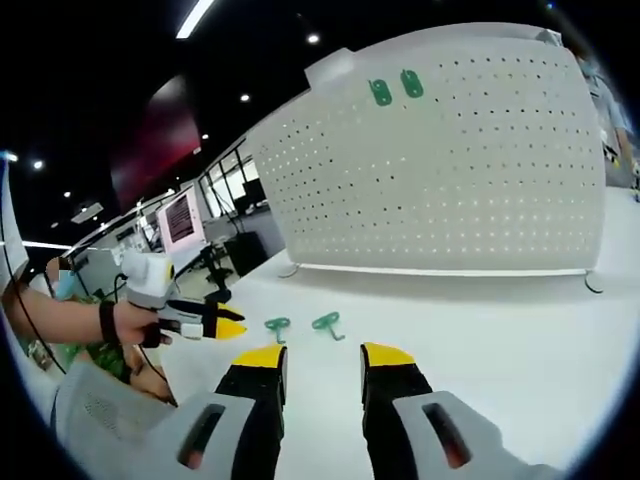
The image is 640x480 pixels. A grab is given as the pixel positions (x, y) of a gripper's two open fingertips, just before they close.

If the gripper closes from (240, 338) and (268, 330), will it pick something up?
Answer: No

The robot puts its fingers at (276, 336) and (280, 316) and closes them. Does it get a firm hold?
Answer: Yes

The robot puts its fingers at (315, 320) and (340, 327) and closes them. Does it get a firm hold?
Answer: Yes

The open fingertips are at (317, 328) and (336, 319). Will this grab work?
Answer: No

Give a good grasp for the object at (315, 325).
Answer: [[305, 334], [348, 314]]

